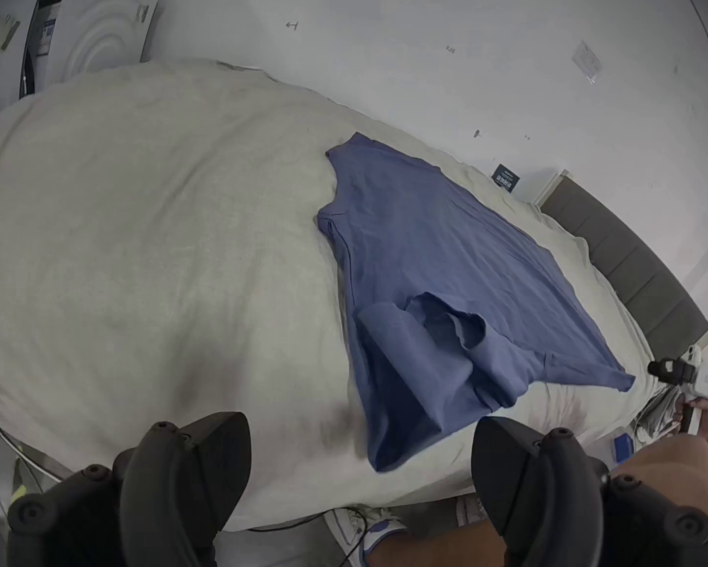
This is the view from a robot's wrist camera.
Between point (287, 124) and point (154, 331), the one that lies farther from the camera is point (287, 124).
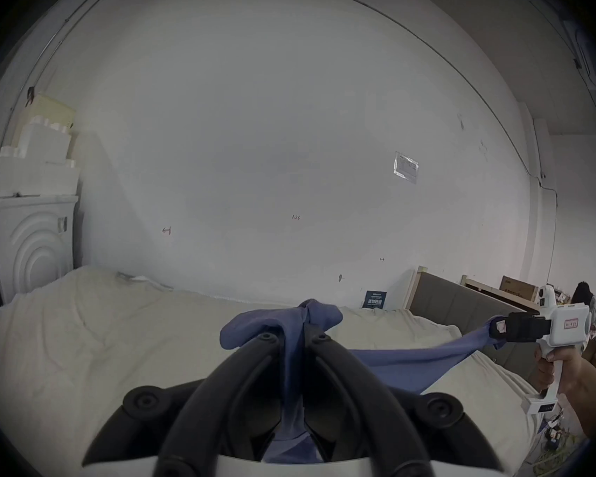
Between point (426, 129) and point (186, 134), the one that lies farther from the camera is point (426, 129).
